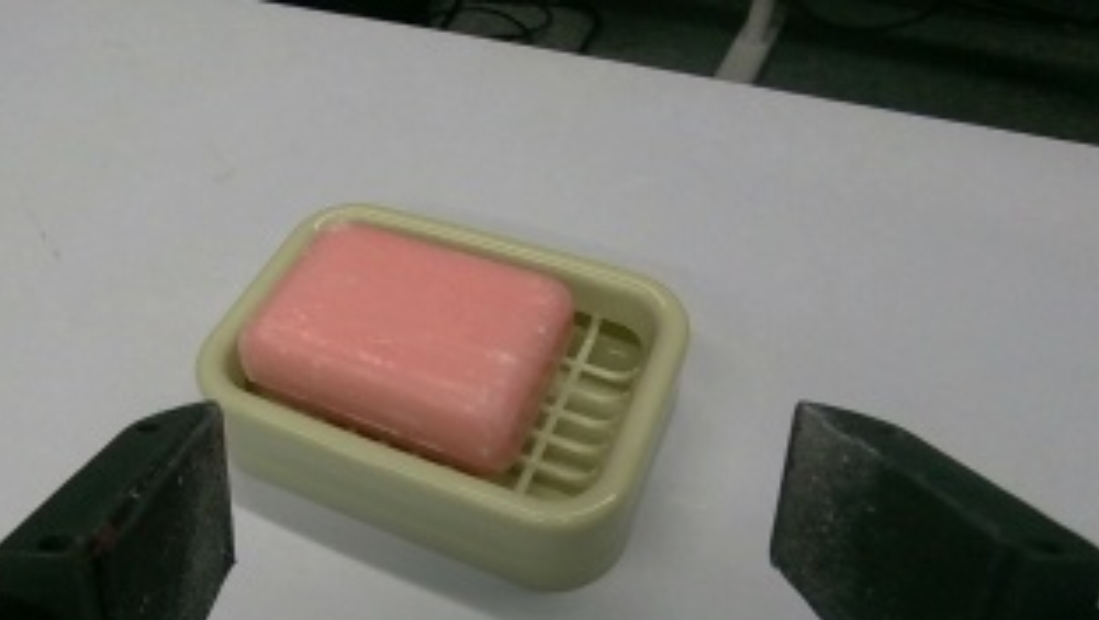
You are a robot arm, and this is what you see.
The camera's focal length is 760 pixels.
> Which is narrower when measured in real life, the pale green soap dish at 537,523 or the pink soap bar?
pink soap bar
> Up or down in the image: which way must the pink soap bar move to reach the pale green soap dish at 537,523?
down
